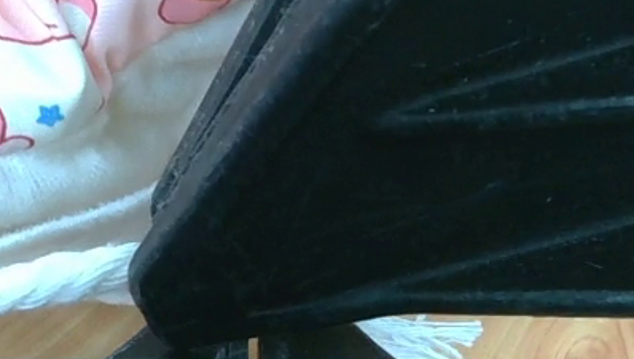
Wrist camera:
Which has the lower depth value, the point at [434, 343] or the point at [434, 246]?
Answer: It looks like the point at [434, 246] is nearer.
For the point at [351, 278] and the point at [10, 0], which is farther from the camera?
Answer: The point at [10, 0] is more distant.
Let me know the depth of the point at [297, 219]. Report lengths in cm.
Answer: Looks like 6.7 centimeters.
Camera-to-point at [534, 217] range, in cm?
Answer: Somewhere near 7.0 centimeters.
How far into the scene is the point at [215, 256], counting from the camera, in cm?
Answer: The depth is 7.1 centimeters.
